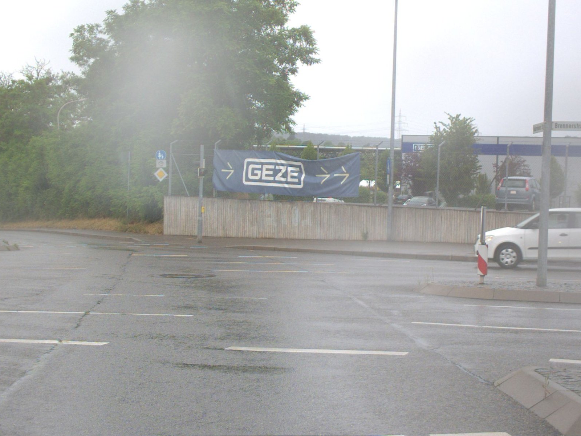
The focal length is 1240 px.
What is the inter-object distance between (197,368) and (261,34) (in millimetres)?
39926

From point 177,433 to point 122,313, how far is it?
8.19 metres

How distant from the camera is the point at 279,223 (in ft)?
144

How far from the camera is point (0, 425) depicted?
8127mm

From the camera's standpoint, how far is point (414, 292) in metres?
20.4

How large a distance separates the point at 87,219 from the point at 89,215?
4.33 ft

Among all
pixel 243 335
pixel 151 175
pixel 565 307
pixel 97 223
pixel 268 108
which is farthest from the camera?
pixel 97 223

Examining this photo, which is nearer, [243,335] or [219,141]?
[243,335]

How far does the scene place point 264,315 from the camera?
16.0 metres

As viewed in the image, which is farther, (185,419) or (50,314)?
(50,314)

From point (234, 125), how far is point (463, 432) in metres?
40.6

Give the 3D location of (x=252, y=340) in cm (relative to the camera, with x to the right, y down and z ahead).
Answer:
(-41, 129, 1326)

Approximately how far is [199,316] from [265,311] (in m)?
0.87

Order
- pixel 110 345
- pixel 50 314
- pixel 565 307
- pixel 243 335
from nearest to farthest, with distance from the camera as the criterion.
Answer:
pixel 110 345 < pixel 243 335 < pixel 50 314 < pixel 565 307

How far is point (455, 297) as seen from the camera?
2000 cm

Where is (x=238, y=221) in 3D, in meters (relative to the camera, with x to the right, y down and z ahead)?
(-1.89, 0.12, 45.28)

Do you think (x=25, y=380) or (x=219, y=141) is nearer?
(x=25, y=380)

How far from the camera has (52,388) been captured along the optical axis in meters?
9.79

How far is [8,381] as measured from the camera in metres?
10.2

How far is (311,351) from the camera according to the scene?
1228cm

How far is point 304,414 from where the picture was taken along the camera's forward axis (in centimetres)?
868

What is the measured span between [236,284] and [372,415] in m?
13.2

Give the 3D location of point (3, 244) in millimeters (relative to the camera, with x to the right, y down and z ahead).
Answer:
(-8305, 760, 35970)
